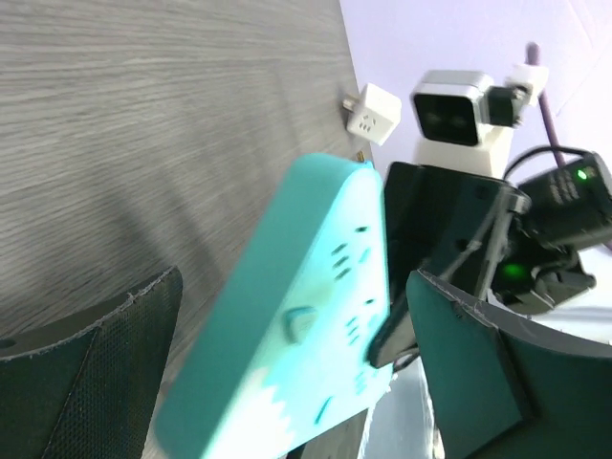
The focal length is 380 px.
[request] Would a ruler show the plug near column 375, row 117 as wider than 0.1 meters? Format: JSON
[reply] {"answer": false}
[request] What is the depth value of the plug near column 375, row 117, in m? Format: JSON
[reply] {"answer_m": 0.514}
